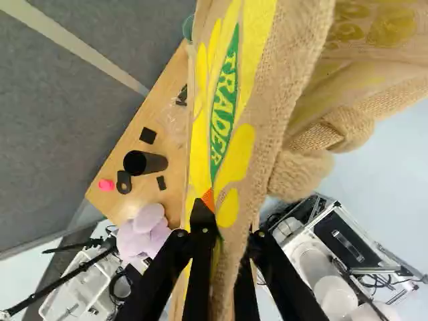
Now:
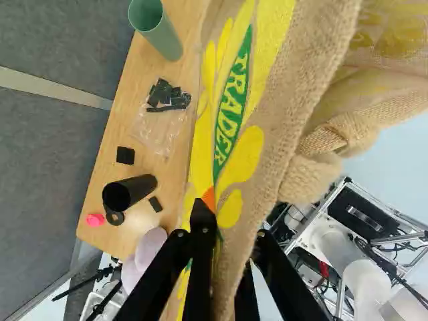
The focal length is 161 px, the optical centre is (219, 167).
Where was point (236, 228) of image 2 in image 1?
moved
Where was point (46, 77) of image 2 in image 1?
[108, 57]
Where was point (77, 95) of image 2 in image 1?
[125, 77]
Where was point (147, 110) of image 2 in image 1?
[176, 102]
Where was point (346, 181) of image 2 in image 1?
[335, 205]
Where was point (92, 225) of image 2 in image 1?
[102, 188]
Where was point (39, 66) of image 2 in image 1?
[105, 48]
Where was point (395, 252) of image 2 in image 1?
[374, 289]
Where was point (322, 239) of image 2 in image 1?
[302, 255]
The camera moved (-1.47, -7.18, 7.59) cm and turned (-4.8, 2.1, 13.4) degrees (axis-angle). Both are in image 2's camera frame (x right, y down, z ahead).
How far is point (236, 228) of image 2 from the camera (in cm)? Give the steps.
In image 1: it moved, so can't triangulate
Depth by eye ~ 9.2 cm
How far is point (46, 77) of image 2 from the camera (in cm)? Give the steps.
In image 1: (108, 57)
Lens distortion: too large to triangulate
Depth by eye ~ 38.5 cm
